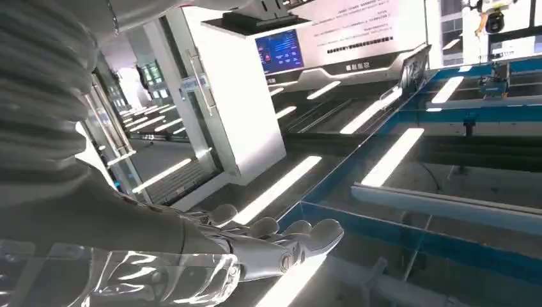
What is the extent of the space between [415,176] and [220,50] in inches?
104.19

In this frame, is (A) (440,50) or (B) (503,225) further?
(A) (440,50)

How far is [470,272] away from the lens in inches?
72.55

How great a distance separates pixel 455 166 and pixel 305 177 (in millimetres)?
1739

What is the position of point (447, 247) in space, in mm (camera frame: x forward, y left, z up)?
(1875, -1203, -627)

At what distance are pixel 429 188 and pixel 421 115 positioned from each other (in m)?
1.296

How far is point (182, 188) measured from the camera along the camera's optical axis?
3742 mm

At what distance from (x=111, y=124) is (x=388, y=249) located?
109.86 inches

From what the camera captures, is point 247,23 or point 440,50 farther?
point 440,50

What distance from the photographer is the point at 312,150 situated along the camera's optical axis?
3.865 meters

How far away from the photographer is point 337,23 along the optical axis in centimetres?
592.4

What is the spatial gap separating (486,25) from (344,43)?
3.037 meters

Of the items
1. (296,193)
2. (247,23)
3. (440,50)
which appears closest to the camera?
(247,23)

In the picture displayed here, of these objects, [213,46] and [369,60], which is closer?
[213,46]

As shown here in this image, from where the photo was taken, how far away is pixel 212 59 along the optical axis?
3.240 metres

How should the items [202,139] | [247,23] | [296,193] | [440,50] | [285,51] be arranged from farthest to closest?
[285,51], [440,50], [202,139], [296,193], [247,23]

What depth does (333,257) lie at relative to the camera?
2221 millimetres

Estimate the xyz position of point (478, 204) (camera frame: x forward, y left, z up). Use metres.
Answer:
(1.977, -1.491, -0.357)

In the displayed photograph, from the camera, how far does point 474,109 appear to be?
131.67 inches

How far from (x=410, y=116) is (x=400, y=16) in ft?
8.674

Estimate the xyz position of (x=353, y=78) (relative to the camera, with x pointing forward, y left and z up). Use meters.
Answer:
(5.903, -1.754, 1.649)

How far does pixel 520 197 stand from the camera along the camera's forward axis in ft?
8.774

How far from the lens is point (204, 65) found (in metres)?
3.189
